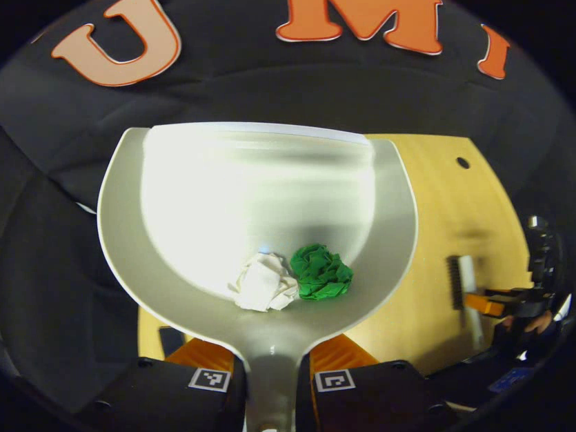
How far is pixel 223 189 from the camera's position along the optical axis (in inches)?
5.59

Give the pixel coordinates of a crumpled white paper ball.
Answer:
[262,290]

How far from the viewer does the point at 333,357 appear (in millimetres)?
79

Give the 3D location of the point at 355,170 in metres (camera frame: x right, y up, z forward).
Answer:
(0.052, 0.040, 0.160)

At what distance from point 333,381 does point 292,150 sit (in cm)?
14.8

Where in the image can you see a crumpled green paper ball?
(320, 281)

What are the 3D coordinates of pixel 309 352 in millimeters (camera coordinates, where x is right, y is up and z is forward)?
(12, -72, 84)

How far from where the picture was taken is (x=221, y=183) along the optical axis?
14.2 centimetres

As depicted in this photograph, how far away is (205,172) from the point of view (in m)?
0.14

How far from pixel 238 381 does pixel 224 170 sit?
0.14 meters

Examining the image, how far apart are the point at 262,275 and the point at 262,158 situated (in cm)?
8.6

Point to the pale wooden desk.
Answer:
[434,302]

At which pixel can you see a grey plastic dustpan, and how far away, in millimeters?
(255, 199), 146 millimeters

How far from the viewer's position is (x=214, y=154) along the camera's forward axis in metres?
0.14

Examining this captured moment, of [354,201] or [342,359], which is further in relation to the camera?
[354,201]

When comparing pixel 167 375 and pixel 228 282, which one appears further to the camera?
pixel 228 282

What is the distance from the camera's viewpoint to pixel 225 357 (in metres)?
0.08

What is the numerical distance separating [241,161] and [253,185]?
20mm

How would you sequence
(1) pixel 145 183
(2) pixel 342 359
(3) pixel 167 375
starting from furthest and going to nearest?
(1) pixel 145 183 → (2) pixel 342 359 → (3) pixel 167 375

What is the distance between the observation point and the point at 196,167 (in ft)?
0.46

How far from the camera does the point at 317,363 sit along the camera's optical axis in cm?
7.6
